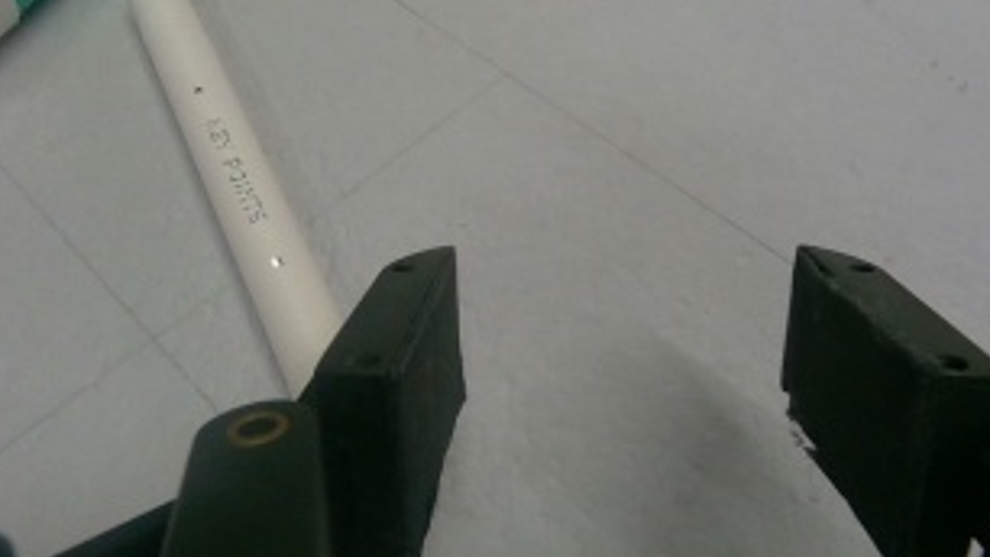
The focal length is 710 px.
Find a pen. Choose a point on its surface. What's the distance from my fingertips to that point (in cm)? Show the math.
Where the fingertips would meet: pixel (617, 302), depth ≈ 11.2 cm
Pen: pixel (231, 163), depth ≈ 13.3 cm
Forward = object depth - fingertip depth = 13.3 - 11.2 = 2.1 cm
Right of the fingertips ≈ -7.1 cm
Down from the fingertips ≈ -2.5 cm
Distance = √(forward² + right² + down²) = √(2.1² + (-7.1)² + (-2.5)²) = 7.8 cm
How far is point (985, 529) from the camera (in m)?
0.067
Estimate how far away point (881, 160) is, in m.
0.155
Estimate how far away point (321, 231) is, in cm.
14.0
